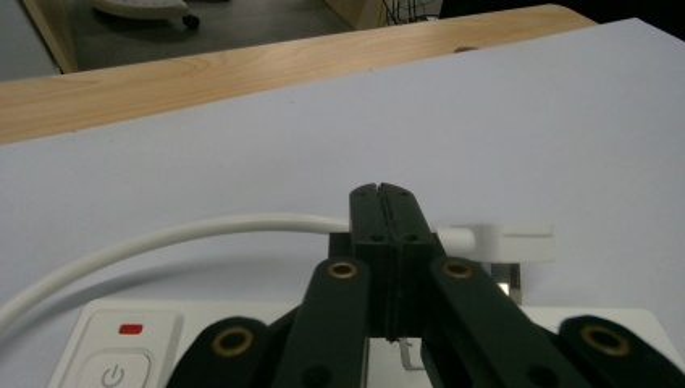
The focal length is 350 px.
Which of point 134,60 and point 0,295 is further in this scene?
point 134,60

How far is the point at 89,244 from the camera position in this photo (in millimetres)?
156

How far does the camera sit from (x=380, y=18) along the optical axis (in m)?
1.482

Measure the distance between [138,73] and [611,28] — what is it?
0.500 m

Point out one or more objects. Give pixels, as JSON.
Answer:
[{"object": "cord", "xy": [202, 231]}]

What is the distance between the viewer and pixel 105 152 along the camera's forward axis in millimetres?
191

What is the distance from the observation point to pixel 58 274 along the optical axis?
0.127 metres

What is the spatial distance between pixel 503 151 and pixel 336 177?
118 mm

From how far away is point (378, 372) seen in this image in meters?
0.112

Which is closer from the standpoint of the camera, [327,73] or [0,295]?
[0,295]

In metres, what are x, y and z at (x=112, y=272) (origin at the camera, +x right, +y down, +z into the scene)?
(-0.099, 0.033, 0.149)

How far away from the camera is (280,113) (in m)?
0.229

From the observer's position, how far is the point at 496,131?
0.248 metres

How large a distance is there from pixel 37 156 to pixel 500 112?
0.293m

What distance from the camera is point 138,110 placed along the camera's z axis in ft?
0.806

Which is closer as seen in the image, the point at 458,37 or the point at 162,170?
the point at 162,170

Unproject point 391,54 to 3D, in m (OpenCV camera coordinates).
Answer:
(0.048, -0.137, 0.342)

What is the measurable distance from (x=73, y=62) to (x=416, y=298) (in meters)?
1.536
